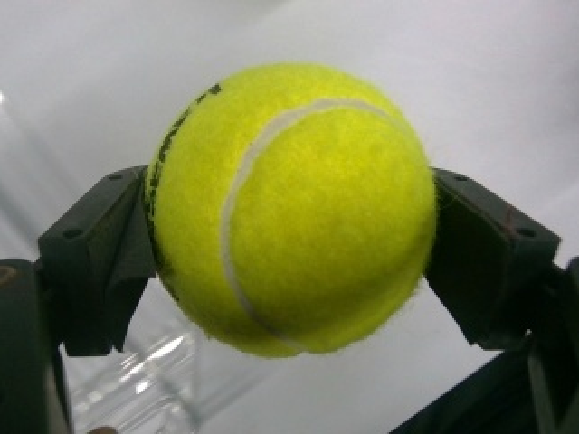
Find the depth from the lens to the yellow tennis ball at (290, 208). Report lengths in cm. Approx. 7.6cm.
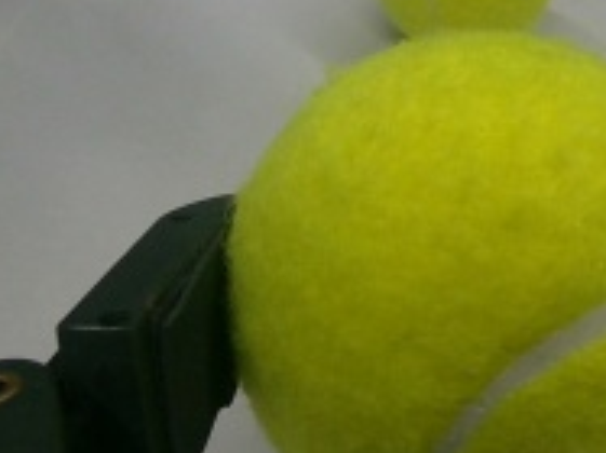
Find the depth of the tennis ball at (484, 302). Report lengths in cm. Approx. 6.1cm.
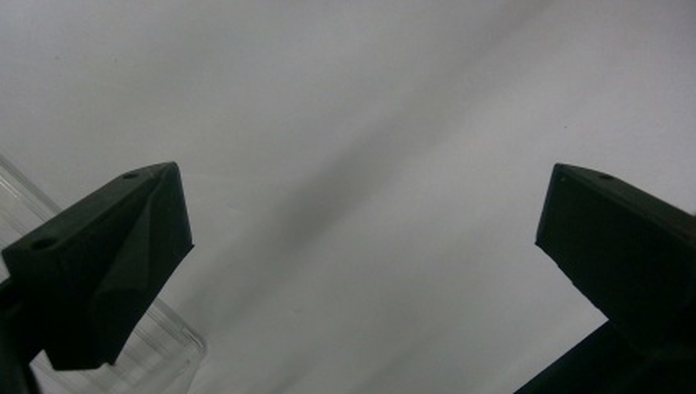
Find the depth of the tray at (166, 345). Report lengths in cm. Approx. 16.4cm.
